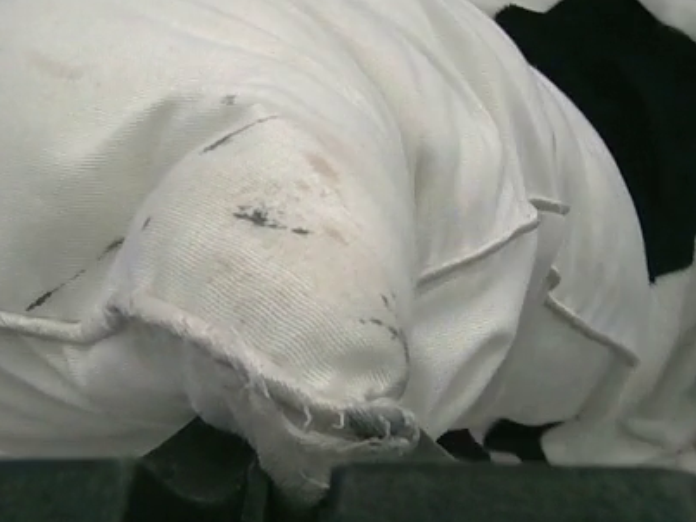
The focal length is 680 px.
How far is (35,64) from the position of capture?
118 mm

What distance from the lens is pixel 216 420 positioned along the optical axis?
0.091 m

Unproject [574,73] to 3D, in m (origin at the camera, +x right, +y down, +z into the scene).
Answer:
(0.108, -0.090, 0.322)

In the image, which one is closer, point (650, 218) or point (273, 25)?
point (273, 25)

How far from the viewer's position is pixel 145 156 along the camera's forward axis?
4.45 inches

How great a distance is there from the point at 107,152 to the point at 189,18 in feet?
0.106

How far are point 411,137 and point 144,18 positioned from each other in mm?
58

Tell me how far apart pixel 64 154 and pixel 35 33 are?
0.093ft

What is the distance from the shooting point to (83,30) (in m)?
0.122

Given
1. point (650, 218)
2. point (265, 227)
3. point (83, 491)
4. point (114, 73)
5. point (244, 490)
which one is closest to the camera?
point (83, 491)

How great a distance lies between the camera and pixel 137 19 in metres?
0.124

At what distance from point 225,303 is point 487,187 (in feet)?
0.280

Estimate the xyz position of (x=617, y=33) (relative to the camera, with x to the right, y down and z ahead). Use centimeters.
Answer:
(13.2, -11.2, 33.0)

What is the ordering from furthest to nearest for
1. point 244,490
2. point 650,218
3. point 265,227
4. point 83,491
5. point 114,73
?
point 650,218 > point 114,73 > point 265,227 > point 244,490 > point 83,491

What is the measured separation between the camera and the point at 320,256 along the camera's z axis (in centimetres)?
9.3

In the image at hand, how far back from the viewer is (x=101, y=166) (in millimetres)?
111

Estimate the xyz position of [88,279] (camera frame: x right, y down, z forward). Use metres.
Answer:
(-0.045, 0.003, 0.116)

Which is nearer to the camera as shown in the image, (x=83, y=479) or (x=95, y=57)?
(x=83, y=479)

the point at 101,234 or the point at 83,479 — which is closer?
the point at 83,479

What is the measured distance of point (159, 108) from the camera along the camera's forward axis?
11.1 centimetres

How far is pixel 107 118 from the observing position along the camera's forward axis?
111 mm

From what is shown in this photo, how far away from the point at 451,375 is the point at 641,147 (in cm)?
21.0
